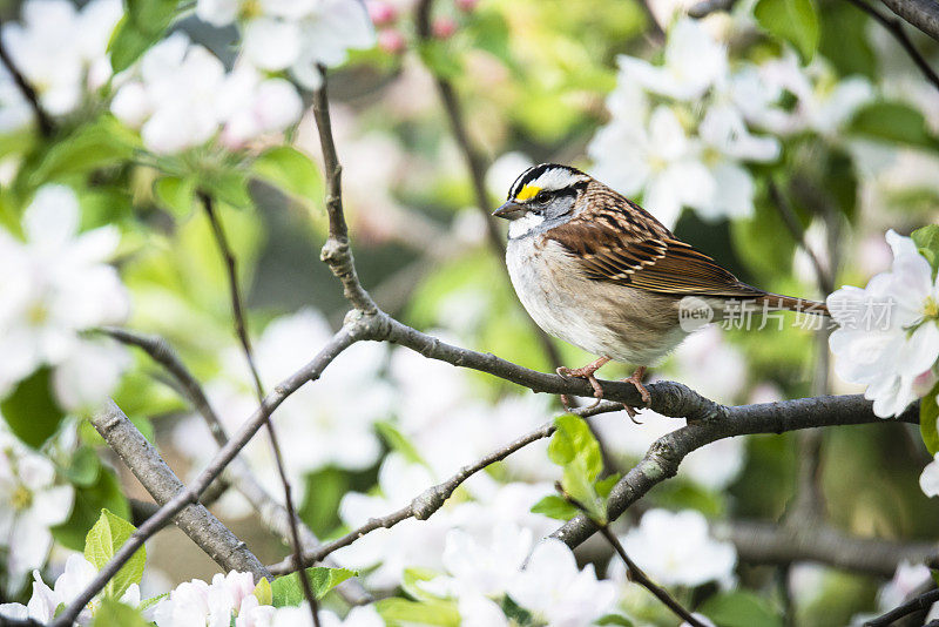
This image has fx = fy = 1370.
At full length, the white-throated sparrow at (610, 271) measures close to 0.155 meters.
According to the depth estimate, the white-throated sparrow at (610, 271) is 0.617 meters from the camera.
